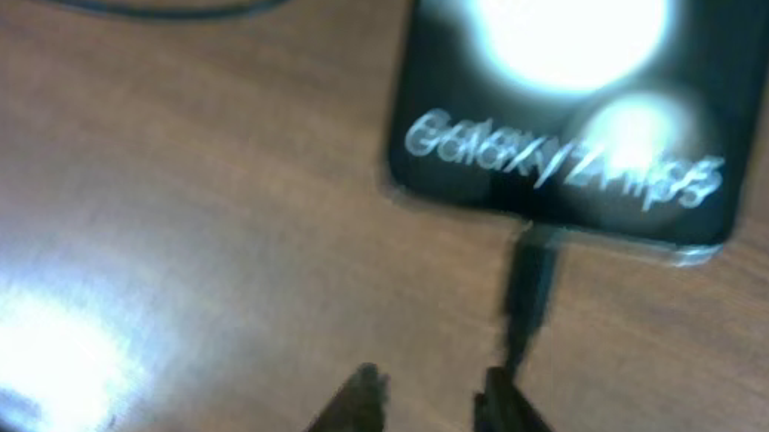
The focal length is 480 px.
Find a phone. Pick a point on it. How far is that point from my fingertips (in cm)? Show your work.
Where the fingertips would meet: pixel (433, 389), depth ≈ 9.5 cm
Phone: pixel (588, 56), depth ≈ 9.2 cm
Forward = object depth - fingertip depth = 9.2 - 9.5 = -0.3 cm
Right of the fingertips ≈ 3.0 cm
Down from the fingertips ≈ -6.5 cm
Distance = √(forward² + right² + down²) = √((-0.3)² + 3.0² + (-6.5)²) = 7.2 cm
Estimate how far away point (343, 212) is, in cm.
35.0
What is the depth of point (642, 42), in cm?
9.0
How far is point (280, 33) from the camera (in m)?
0.398
